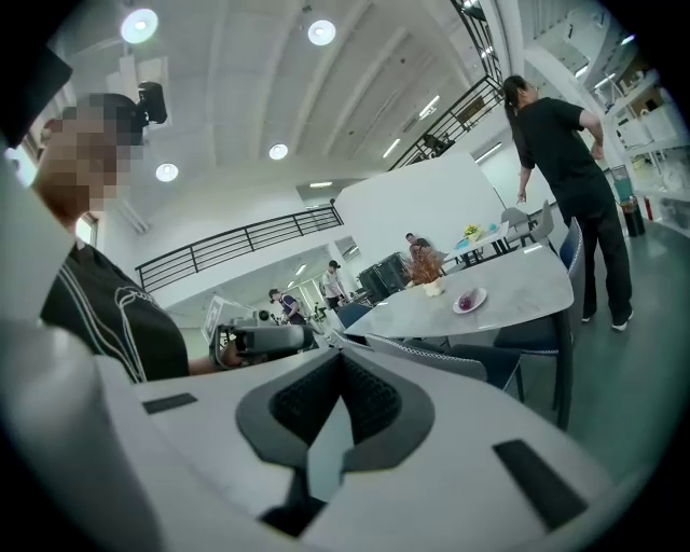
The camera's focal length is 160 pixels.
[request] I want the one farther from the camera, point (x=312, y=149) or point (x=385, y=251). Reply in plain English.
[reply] Point (x=312, y=149) is farther.
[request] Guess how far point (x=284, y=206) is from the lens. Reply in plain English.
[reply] I'd estimate 4.99 meters.
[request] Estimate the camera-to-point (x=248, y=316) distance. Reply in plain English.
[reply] Approximately 0.23 meters.
